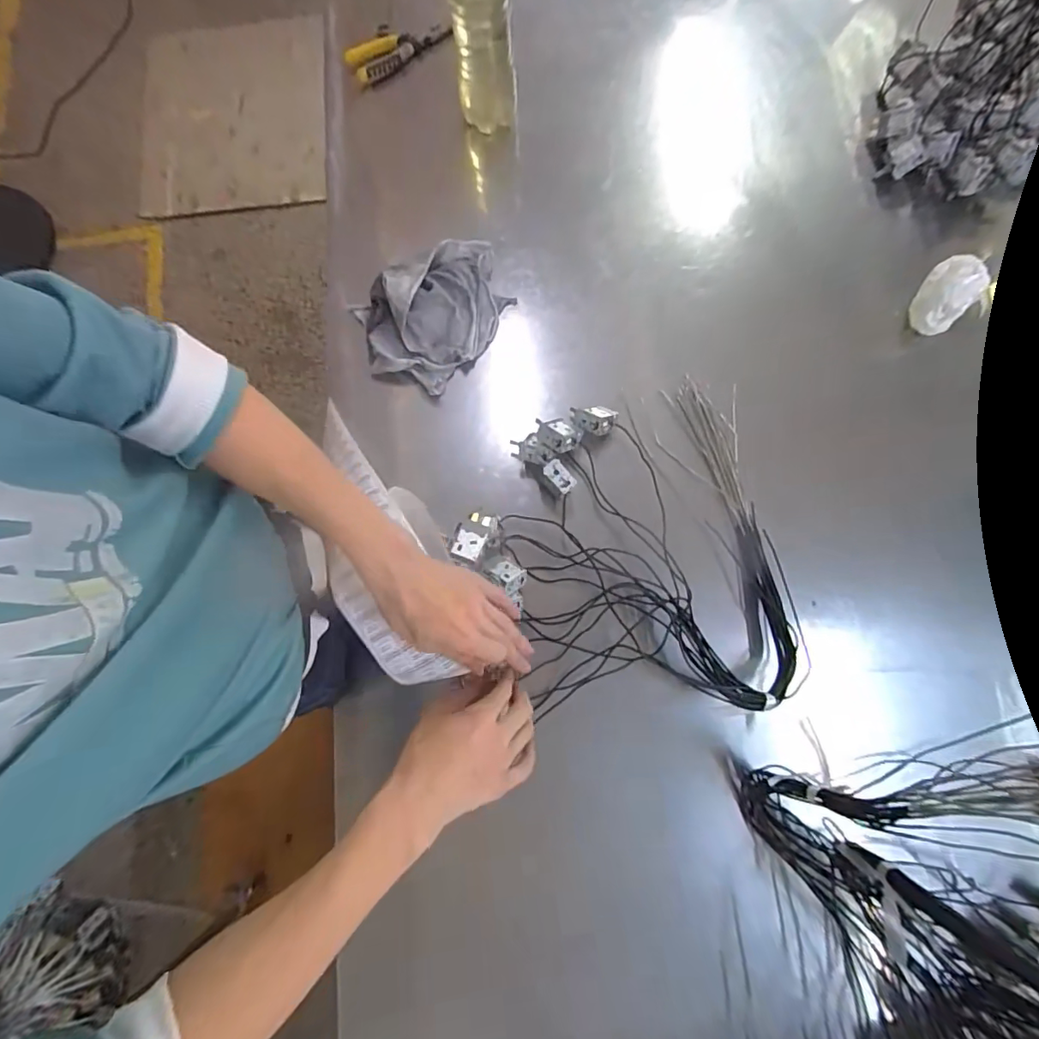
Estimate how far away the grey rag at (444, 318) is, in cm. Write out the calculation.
Edge pixels: (371, 369), (516, 300)
Physical span: about 21.3 cm
Span in the image = sqrt((516 - 371)^2 + (369 - 300)^2) = 161 px
Focal length: about 500 px
Distance from the camera = focal length * physical span / span in the image = 500 * 21.3 / 161 = 66.1 cm
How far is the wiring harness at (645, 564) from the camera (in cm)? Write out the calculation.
Edge pixels: (452, 551), (775, 551)
Physical span: about 37.7 cm
Span in the image = 775 - 452 = 323 px
Distance from the camera = focal length * physical span / span in the image = 500 * 37.7 / 323 = 58.4 cm
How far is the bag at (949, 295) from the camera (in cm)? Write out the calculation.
Edge pixels: (908, 326), (984, 262)
Physical span: about 12.7 cm
Span in the image = sqrt((984 - 908)^2 + (326 - 262)^2) = 99 px
Distance from the camera = focal length * physical span / span in the image = 500 * 12.7 / 99 = 64.1 cm
